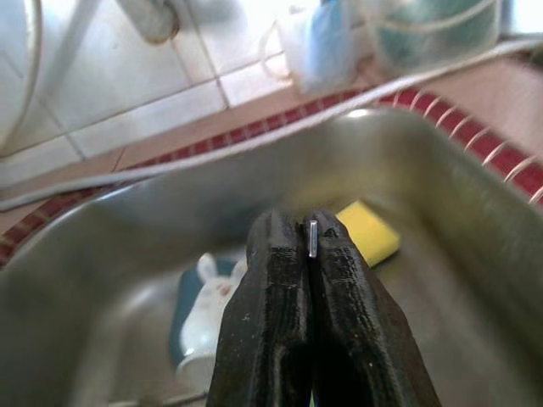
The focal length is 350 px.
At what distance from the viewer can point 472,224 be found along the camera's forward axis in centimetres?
24.1

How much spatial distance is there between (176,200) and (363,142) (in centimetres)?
19.9

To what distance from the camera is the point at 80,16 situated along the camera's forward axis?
0.330 metres

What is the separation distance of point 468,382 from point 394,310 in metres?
0.252

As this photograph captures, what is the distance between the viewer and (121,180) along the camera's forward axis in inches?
13.60

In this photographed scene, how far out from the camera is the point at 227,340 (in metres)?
0.062

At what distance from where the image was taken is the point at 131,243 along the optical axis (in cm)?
37.7

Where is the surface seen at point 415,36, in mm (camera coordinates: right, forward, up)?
(111, 265, 130)

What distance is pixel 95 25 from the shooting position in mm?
336

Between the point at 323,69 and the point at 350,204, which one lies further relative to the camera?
the point at 350,204

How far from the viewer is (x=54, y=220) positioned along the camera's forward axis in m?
0.343

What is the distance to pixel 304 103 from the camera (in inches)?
13.36

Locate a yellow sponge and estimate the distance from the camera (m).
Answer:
[366, 230], 0.358 m

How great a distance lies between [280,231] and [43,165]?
1.444 feet

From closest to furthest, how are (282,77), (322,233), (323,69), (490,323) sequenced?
1. (322,233)
2. (490,323)
3. (323,69)
4. (282,77)

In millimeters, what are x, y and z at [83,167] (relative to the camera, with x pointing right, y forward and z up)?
(-224, 400, 41)

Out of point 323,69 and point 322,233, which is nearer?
point 322,233
